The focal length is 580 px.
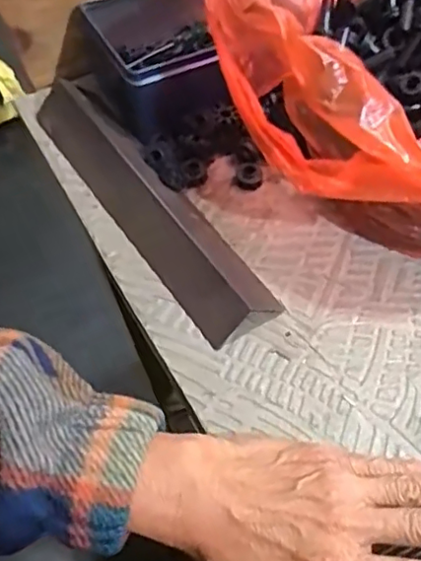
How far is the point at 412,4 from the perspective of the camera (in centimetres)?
43.4

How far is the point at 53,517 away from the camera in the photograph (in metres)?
0.260

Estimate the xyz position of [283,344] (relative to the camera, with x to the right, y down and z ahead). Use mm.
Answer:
(45, 39, 348)

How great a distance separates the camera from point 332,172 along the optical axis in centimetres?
33.4

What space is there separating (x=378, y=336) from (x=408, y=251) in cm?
7.1

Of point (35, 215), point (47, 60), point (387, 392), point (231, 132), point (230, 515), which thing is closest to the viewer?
point (230, 515)

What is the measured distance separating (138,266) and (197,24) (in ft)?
0.733

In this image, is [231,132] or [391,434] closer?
[391,434]

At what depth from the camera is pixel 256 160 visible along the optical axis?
429 mm

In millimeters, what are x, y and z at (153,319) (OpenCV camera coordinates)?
(-33, 25, 360)

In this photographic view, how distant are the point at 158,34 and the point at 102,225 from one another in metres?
0.180

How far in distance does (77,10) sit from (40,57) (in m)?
0.046

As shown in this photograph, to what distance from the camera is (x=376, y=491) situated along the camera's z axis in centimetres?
27.4

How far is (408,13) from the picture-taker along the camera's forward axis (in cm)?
43.4

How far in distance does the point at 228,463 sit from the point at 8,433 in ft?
0.329

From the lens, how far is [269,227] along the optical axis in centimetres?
39.8

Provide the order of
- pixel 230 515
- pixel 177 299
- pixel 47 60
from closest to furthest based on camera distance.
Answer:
pixel 230 515 → pixel 177 299 → pixel 47 60

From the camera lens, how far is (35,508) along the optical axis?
0.846 ft

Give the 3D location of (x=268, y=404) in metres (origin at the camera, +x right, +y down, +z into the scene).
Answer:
(0.034, 0.071, 0.326)

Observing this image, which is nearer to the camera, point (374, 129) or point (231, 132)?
point (374, 129)

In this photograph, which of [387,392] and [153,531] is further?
[387,392]

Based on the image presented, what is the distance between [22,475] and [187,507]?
0.240ft

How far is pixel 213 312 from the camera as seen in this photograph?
34.9cm
